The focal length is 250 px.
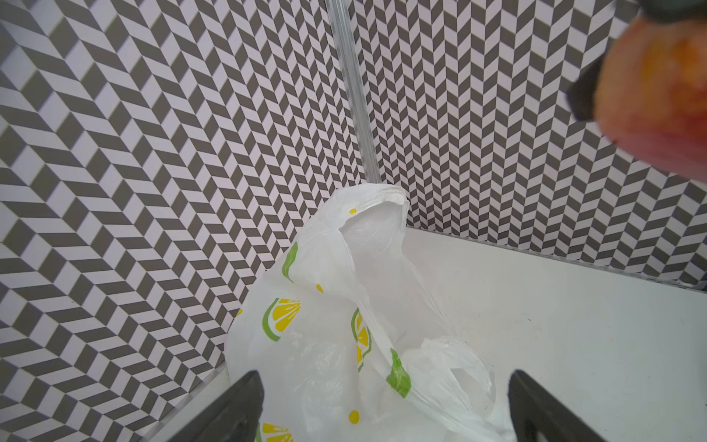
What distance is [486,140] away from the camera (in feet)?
1.69

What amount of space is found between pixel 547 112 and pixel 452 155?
187 millimetres

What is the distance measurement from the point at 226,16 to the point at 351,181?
38.3 cm

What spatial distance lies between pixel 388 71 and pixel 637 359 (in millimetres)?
635

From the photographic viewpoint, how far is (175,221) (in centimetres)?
38.0

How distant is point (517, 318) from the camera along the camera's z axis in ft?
1.39

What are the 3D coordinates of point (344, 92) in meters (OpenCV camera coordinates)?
(-0.078, -0.332, 0.598)

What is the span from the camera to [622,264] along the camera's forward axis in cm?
49.3

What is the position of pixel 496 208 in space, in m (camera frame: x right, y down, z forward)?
(0.282, -0.067, 0.583)

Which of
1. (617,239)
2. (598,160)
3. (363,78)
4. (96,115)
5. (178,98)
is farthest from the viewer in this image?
(363,78)

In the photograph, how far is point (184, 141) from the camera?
370 millimetres

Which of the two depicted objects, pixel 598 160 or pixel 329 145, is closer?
pixel 598 160

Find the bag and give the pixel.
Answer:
[345,325]

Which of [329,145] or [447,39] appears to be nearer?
[447,39]

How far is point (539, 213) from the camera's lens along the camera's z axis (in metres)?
0.53

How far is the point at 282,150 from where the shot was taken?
50.0 centimetres

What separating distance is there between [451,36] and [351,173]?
35.0 centimetres

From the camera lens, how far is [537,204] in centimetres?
52.7
